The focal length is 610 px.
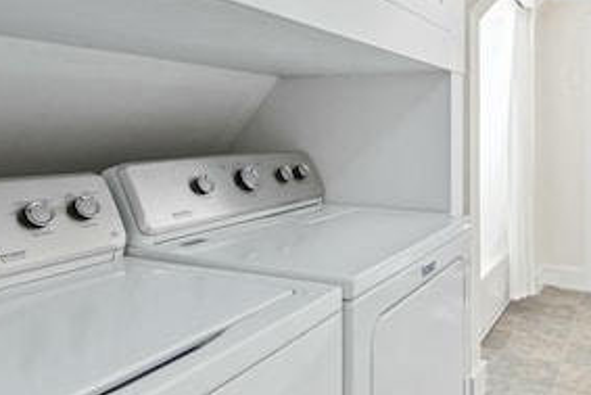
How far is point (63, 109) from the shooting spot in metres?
1.45

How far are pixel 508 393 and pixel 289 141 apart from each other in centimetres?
181

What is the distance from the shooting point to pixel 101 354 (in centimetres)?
76

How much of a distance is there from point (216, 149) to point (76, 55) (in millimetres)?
837

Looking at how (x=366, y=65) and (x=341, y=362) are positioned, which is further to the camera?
(x=366, y=65)

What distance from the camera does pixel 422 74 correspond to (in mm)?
1891

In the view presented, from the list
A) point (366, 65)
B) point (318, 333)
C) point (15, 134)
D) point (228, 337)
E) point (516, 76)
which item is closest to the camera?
point (228, 337)

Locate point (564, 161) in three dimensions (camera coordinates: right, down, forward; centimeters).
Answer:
(206, -28, 478)

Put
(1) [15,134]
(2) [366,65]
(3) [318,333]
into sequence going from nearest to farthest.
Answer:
(3) [318,333]
(1) [15,134]
(2) [366,65]

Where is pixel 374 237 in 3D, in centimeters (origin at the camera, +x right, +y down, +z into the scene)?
(19, 9, 148)

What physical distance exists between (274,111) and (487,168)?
2062 mm

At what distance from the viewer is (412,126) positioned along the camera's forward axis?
190 cm

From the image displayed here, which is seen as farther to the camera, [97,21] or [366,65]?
[366,65]

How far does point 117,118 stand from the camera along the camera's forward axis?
1.62 m

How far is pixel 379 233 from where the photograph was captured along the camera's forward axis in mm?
1540

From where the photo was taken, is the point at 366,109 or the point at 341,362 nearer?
the point at 341,362

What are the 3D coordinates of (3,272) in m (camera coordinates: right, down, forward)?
(-0.50, 0.13, 1.05)

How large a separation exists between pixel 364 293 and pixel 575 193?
13.7 ft

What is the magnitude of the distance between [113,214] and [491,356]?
2734 millimetres

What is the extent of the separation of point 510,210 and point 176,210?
3.44 metres

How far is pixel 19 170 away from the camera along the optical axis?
5.01ft

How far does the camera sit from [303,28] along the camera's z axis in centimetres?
110

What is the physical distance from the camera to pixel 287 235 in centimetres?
150
